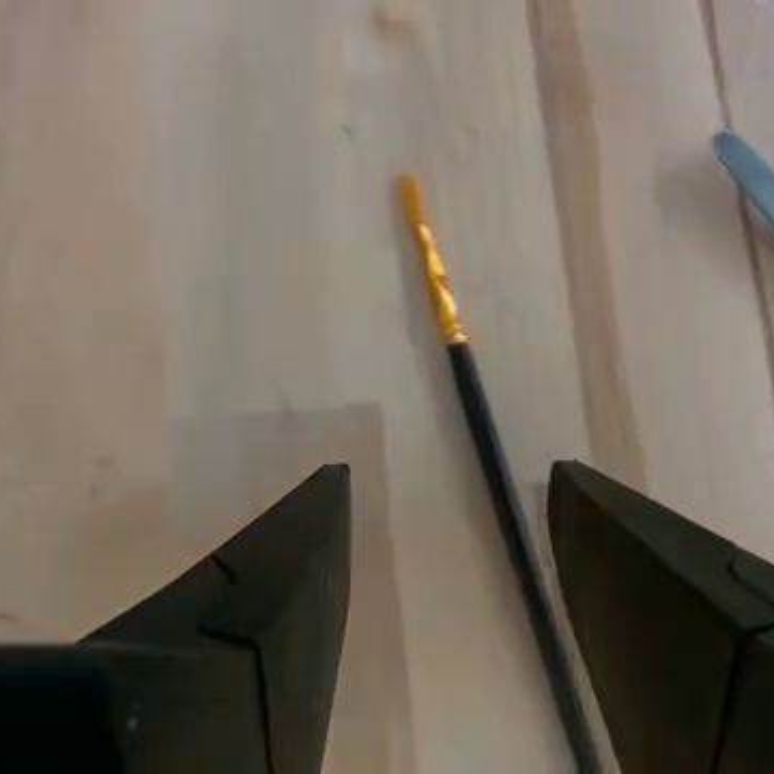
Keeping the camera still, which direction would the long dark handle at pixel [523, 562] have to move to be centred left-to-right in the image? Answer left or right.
Left.
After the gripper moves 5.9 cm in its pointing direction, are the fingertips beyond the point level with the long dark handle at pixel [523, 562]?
Yes.
